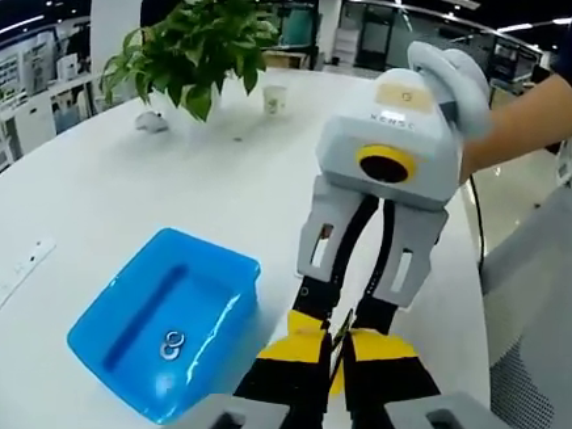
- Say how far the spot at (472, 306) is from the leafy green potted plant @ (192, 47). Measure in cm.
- ~58.2 cm
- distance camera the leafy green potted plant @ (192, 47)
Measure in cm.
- I'd estimate 41.3 cm.
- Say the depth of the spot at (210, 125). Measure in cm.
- It's roughly 67.7 cm from the lens.
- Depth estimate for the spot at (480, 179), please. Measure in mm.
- 2200 mm, roughly.
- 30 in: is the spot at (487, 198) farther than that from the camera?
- yes
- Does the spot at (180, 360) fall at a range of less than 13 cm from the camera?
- no
